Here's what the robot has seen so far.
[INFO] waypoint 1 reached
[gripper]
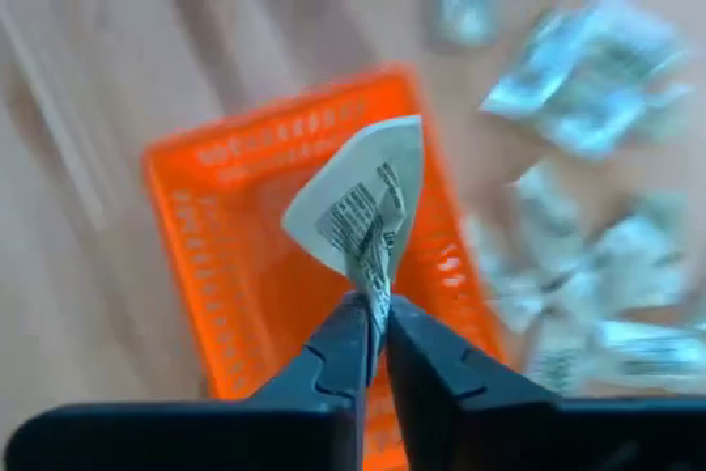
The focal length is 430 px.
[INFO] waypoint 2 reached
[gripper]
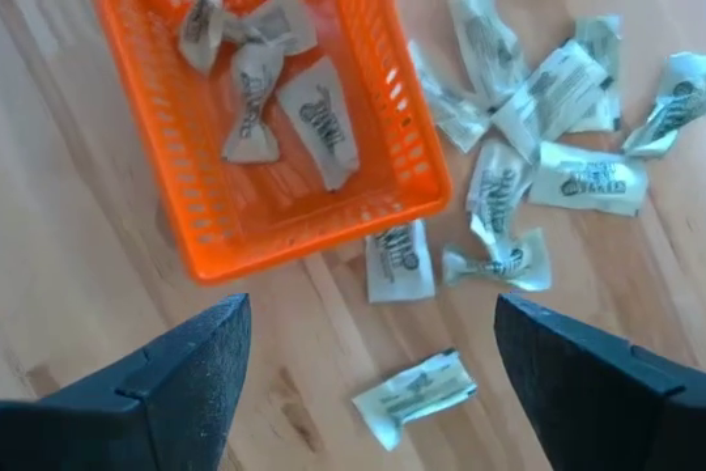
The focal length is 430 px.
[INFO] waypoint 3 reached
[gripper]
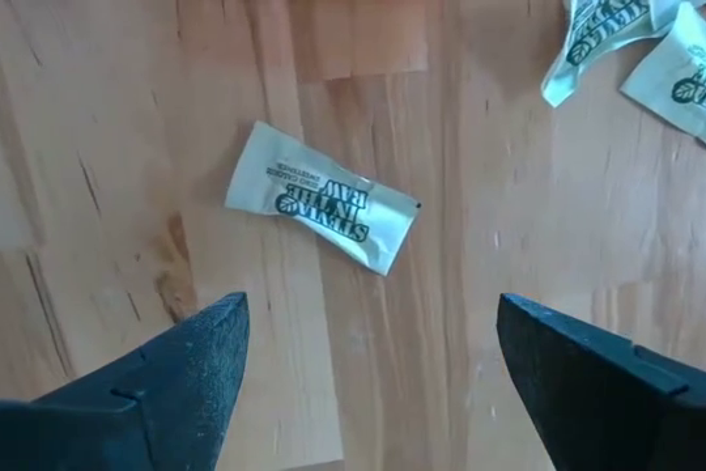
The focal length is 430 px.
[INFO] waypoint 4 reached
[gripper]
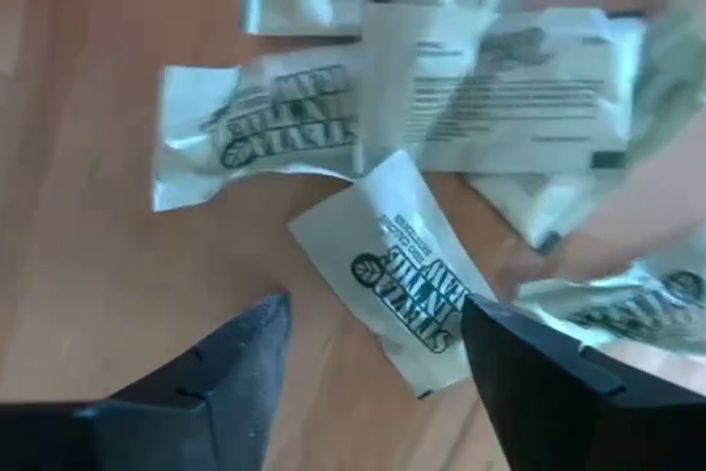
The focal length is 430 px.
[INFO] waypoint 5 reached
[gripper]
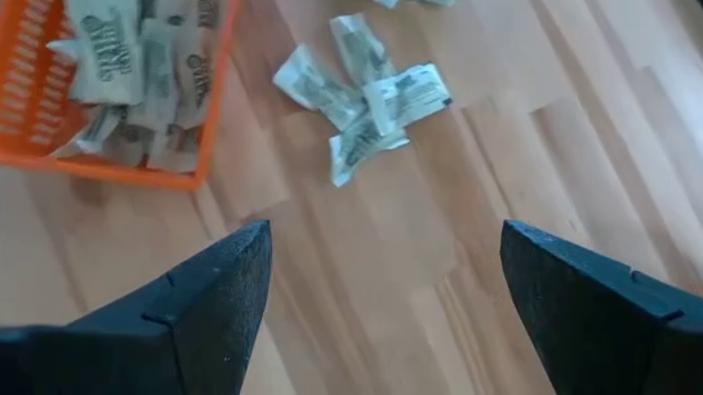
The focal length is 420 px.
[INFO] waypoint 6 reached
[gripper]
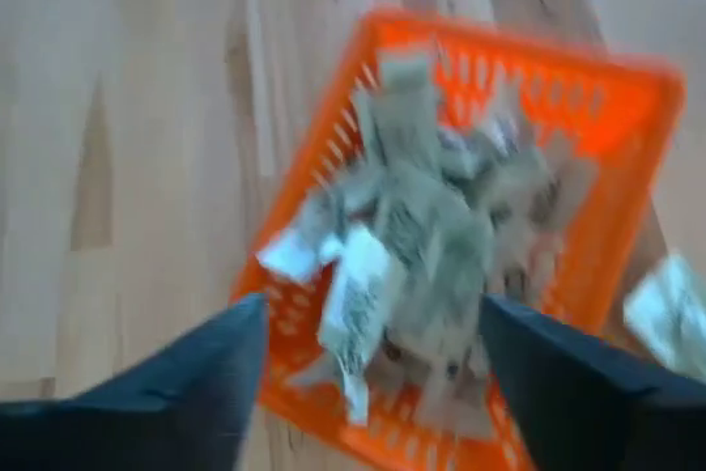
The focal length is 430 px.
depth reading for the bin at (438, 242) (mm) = 155
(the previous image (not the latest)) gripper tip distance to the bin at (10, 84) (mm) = 224
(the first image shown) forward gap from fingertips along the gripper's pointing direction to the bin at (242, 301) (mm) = 87
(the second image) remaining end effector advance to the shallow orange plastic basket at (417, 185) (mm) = 97
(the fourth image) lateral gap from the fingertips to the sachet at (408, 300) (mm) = right by 7
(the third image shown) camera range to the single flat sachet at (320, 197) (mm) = 143
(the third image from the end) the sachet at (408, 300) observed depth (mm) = 104
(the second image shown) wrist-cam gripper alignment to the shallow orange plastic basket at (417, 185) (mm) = right by 26, up by 9
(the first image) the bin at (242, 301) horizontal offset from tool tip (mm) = left by 58
